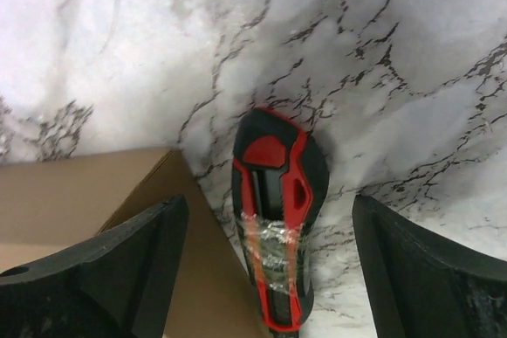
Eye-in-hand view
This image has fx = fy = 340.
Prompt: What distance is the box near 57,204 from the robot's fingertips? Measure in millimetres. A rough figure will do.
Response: 92 millimetres

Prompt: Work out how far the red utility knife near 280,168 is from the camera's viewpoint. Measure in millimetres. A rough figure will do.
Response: 132 millimetres

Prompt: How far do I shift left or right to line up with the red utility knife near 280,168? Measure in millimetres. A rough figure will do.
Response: 5 millimetres right

